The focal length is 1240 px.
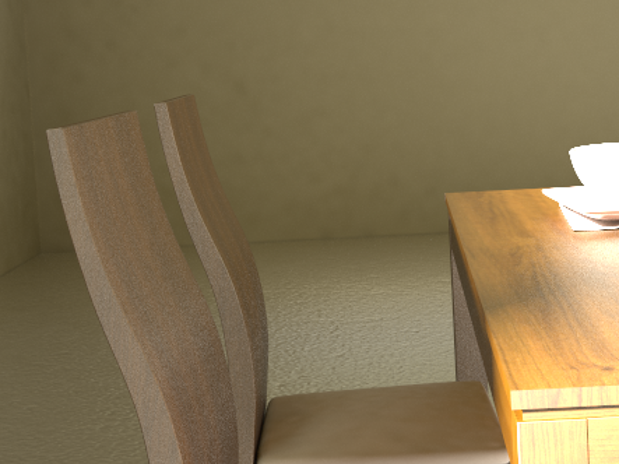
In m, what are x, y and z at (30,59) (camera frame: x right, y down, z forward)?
(-1.58, -0.98, 7.12)

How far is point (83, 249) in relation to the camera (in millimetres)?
1280

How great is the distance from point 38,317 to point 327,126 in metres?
2.25

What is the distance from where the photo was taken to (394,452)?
74.8 inches

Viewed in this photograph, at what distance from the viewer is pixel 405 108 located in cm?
702

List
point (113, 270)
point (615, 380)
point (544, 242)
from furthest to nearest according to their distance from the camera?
point (544, 242) > point (113, 270) > point (615, 380)

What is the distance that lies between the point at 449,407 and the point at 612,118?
5.19m

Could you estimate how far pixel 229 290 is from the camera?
1874 mm

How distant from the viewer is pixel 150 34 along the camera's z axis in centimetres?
705

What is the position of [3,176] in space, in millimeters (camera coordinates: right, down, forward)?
(-1601, -296, 6656)

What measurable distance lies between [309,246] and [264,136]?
2.28ft

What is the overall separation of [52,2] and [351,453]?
5.62 meters

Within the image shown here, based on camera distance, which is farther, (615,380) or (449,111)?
(449,111)

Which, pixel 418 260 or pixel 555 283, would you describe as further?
pixel 418 260

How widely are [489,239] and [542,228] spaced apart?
0.40 ft

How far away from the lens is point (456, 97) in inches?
275

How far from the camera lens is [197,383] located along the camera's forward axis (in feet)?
4.78

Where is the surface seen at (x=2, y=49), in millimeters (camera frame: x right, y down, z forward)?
(-1629, -974, 6689)

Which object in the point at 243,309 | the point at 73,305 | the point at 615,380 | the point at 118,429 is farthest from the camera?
the point at 73,305

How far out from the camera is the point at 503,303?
1.38 meters

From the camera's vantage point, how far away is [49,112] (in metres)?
7.16

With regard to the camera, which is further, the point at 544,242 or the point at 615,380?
the point at 544,242

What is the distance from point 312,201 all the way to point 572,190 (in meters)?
5.07
